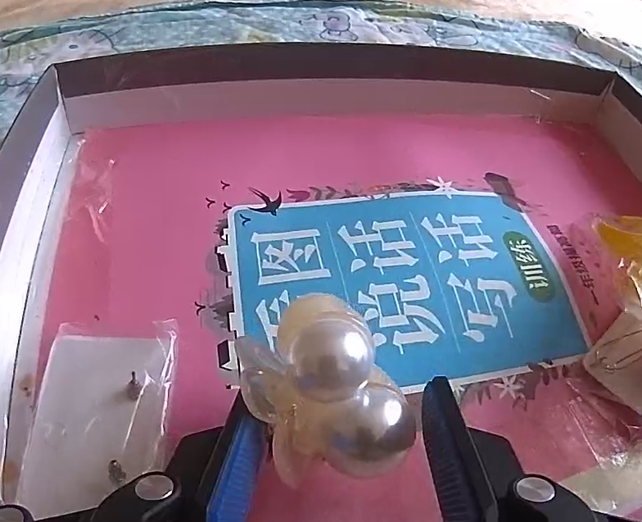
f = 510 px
From the camera, how far is pixel (449,325) in metres? Leave out the unit. -> 0.160
Tell me how far into the scene pixel (324,73) sits, measured from the camera. Give it in metres. Leave out the unit. -> 0.222
What's the range from the camera to pixel (130,183) in metres? Leave out the unit. -> 0.193
Estimate depth: pixel (377,485). Give it in metres. Leave out the unit. -> 0.126
Depth reading at pixel (364,147) in metres? Leave out the unit. -> 0.220
